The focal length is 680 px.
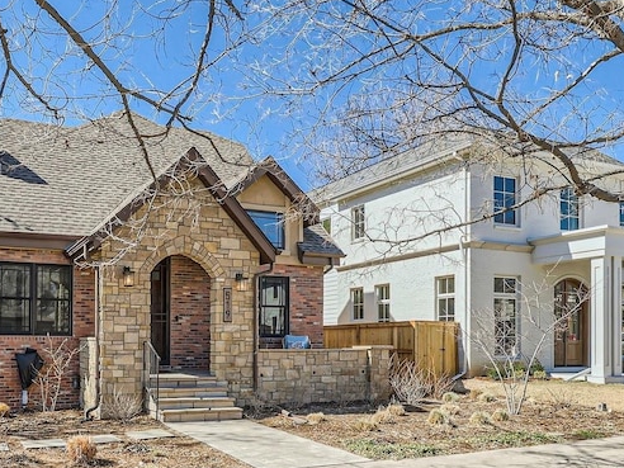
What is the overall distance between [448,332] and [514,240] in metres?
3.52

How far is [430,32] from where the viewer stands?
23.1 feet

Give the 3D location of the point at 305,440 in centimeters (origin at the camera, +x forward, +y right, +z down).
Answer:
(977, -10, 298)

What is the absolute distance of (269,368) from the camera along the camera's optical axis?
1352 centimetres

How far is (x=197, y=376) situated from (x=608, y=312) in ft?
37.4

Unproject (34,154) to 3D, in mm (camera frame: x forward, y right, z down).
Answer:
(15429, -6347, -1830)

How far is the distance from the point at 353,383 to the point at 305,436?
14.4 feet

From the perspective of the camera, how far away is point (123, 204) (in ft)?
40.6

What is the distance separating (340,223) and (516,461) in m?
15.9

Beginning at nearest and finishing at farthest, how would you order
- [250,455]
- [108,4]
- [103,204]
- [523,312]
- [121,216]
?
1. [108,4]
2. [250,455]
3. [121,216]
4. [103,204]
5. [523,312]

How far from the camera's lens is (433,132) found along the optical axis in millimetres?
7036

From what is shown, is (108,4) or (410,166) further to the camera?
(410,166)

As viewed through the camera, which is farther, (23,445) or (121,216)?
(121,216)

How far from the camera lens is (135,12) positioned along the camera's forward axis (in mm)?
5577

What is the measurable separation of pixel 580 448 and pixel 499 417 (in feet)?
7.99

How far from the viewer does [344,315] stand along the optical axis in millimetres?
23733

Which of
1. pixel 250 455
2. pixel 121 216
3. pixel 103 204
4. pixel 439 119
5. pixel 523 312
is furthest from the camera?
pixel 523 312

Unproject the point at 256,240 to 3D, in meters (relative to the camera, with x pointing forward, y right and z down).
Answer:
(13.58, -1.11, 0.13)

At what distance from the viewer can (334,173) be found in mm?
7815

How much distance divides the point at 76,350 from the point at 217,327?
289cm

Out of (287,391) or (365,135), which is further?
(287,391)

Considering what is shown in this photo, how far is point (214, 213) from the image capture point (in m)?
13.4

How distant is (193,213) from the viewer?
1298 centimetres
